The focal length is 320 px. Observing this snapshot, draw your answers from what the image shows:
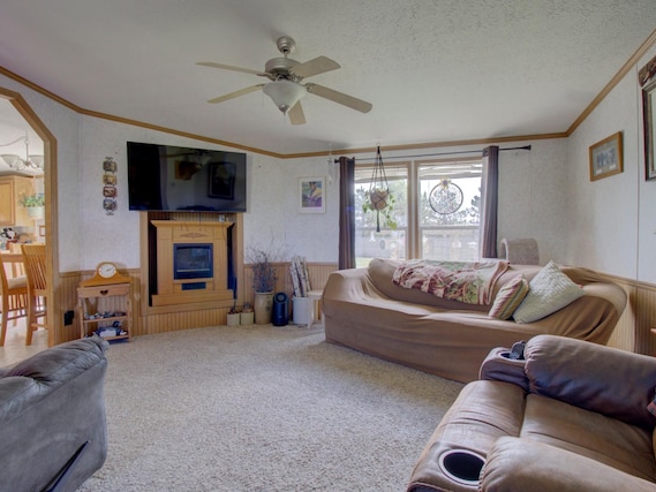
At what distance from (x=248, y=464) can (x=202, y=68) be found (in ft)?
8.73

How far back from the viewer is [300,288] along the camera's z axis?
439 cm

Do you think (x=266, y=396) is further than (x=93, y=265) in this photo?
No

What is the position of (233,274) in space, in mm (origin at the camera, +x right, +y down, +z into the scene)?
(-1324, 403, 4433)

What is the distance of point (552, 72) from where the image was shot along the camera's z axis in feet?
8.11

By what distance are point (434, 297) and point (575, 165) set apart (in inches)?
87.8

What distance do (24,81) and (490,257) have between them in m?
5.00

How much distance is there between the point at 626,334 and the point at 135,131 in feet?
17.1

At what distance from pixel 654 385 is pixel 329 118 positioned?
10.5 ft

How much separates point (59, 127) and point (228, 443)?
333 cm

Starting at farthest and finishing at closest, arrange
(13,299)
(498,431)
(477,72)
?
1. (13,299)
2. (477,72)
3. (498,431)

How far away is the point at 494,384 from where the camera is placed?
4.84 ft

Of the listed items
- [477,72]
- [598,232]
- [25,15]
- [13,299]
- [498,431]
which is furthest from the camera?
[13,299]

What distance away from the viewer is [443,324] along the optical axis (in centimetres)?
262

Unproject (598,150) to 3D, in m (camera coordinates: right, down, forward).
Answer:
(2.52, -0.89, 2.98)

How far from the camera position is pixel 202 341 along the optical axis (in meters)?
3.51

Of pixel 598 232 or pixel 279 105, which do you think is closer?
pixel 279 105

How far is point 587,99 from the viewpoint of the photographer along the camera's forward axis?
9.74 feet

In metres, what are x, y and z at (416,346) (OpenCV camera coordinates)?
(0.76, 0.86, 2.75)

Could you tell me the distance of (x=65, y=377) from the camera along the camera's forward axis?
126cm

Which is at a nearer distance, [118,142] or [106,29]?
[106,29]

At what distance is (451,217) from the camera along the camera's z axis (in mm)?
4309

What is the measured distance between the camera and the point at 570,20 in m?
1.89
